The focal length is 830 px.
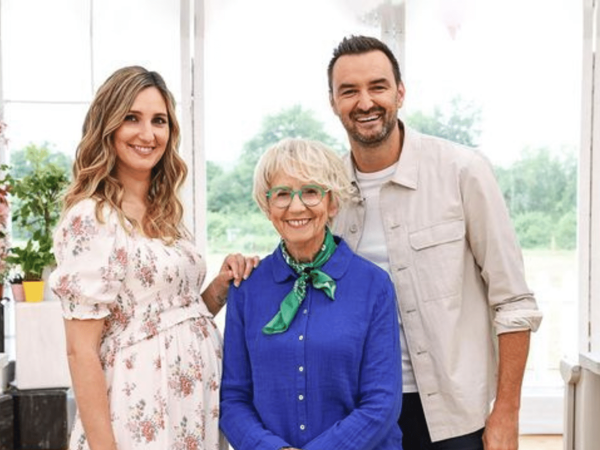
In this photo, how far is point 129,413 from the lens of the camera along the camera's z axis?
6.14 ft

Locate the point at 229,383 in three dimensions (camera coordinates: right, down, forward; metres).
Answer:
(-0.16, 0.37, 1.91)

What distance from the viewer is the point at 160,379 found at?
6.20ft

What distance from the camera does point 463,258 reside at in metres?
2.09

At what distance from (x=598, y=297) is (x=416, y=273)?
10.3ft

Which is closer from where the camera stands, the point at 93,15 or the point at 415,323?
the point at 415,323

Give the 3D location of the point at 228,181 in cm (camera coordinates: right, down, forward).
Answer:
(-43, -26, 497)

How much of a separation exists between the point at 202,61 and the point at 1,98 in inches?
46.6

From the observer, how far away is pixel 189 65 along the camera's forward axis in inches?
189

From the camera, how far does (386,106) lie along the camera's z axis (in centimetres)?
206

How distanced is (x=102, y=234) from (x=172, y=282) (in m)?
0.21

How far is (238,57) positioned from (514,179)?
70.4 inches

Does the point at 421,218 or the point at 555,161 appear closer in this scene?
the point at 421,218

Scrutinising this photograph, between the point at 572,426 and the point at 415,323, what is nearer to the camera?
the point at 415,323

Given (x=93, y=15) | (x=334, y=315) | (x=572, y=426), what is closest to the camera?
(x=334, y=315)

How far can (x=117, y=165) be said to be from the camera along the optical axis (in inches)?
77.8

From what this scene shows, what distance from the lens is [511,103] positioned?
4.85 metres

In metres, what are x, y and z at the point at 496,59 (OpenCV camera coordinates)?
(1.14, -0.96, 4.82)

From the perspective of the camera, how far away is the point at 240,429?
1.85 meters

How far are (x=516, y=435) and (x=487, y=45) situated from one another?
3202 mm

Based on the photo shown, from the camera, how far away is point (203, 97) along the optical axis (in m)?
4.82

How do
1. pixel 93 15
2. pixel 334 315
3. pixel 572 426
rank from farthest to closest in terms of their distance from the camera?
pixel 93 15 > pixel 572 426 > pixel 334 315

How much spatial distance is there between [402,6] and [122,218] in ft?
10.7
